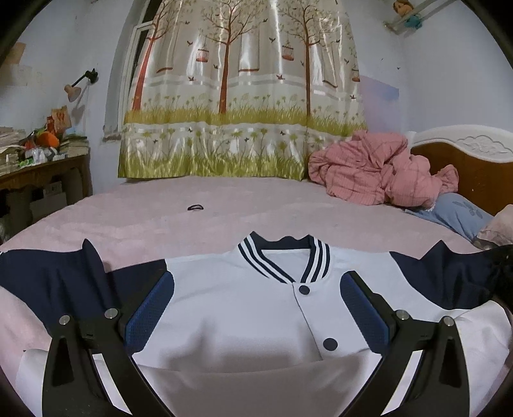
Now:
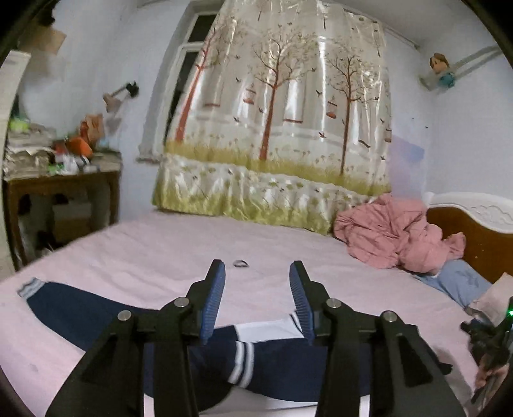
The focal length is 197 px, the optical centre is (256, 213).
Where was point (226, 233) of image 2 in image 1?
[188, 187]
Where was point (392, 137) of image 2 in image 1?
[360, 77]
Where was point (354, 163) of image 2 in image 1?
[321, 104]
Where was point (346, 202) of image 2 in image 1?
[319, 145]
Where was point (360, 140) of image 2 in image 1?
[324, 81]
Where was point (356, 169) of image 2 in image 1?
[324, 109]
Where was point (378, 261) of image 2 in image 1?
[361, 197]
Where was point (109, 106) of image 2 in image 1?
[71, 95]
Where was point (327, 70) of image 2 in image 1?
[279, 18]
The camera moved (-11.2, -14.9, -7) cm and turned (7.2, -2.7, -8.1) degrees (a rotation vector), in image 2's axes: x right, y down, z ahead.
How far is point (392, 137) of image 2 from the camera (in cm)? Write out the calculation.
In image 1: (360, 77)
Lens distortion: too large to triangulate
Depth ≈ 113.7 cm
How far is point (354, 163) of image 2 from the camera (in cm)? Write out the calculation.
In image 1: (321, 104)
Lens distortion: too large to triangulate
Depth ≈ 115.3 cm
